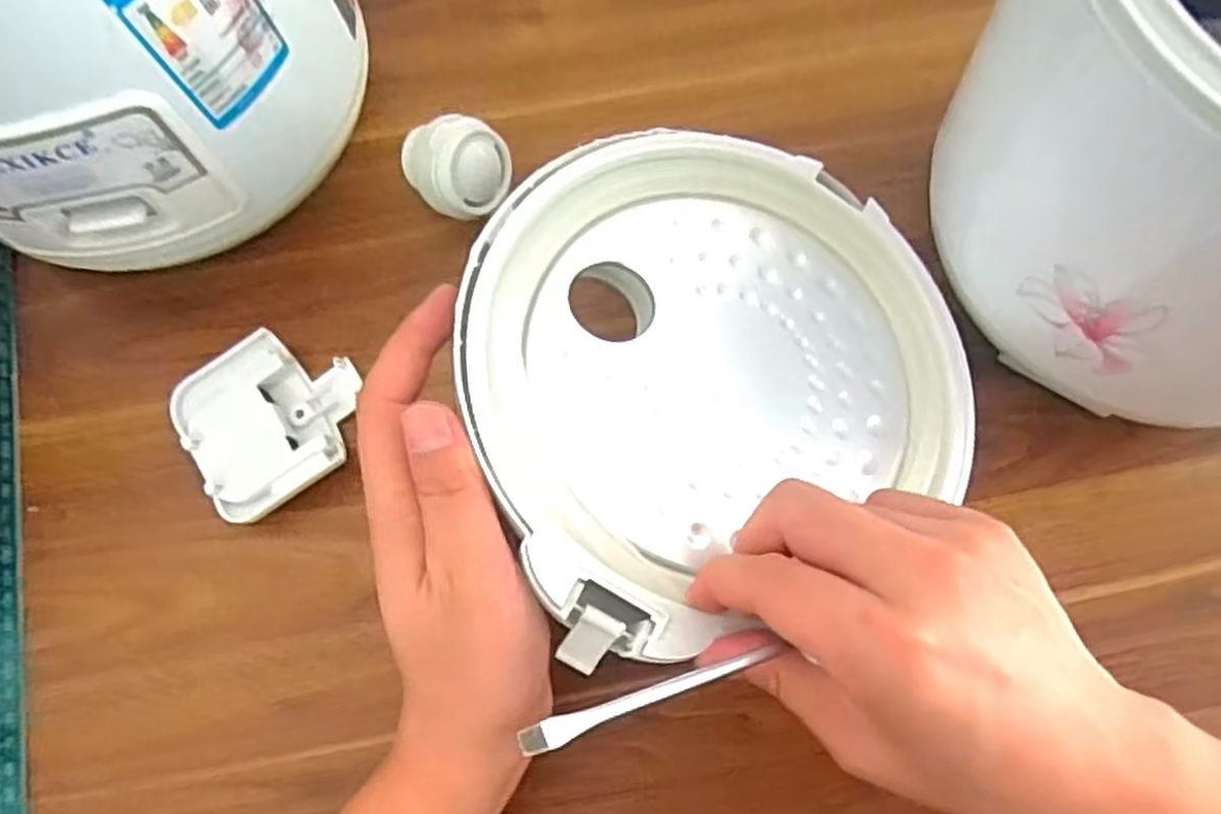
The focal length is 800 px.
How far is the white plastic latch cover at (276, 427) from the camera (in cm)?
35.7
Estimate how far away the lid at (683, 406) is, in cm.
32.8
